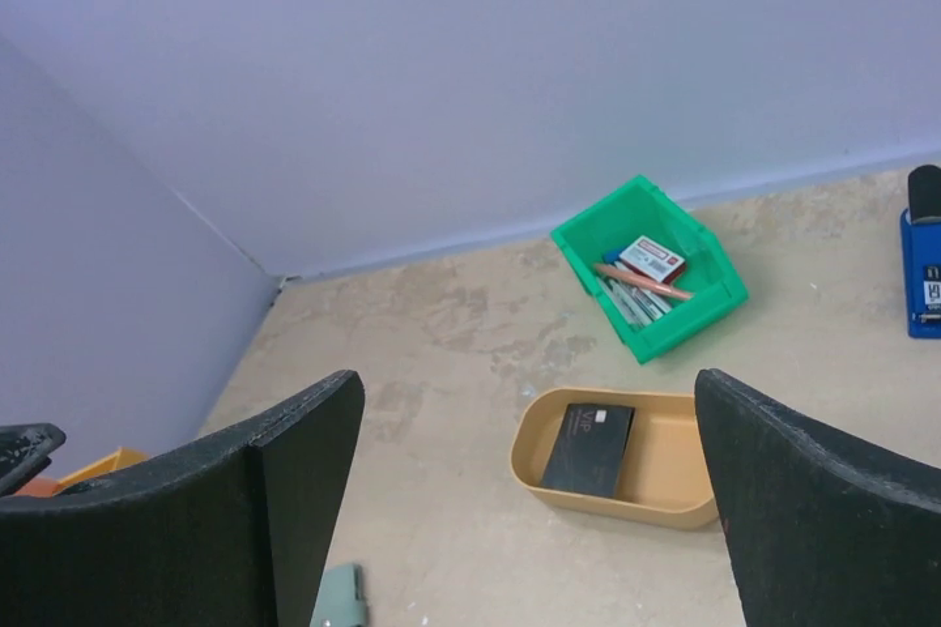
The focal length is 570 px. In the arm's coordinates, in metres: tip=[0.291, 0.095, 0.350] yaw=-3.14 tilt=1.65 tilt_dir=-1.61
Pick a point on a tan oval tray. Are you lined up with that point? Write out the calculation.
Tan oval tray: pixel (663, 490)
Spot straight below the gripper: below the image
Offset right in the image ~ -0.037 m
Offset up in the image ~ 0.130 m
Image right, in the arm's axes = (cos(yaw), sin(yaw)) = (cos(-3.14), sin(-3.14)) = (-1.000, -0.002)
Image up, in the arm's axes = (-sin(yaw), cos(yaw)) = (0.002, -1.000)
Move = offset right * image right + offset up * image up = -0.037 * (-1.000, -0.002) + 0.130 * (0.002, -1.000) = (0.037, -0.130) m
Goal = tip + move = (0.291, 0.095) + (0.037, -0.130) = (0.328, -0.035) m
Distance to move = sqrt(0.037**2 + (-0.130)**2) = 0.135 m
Lined up (within 0.02 m)? 0.135 >= 0.02, so no
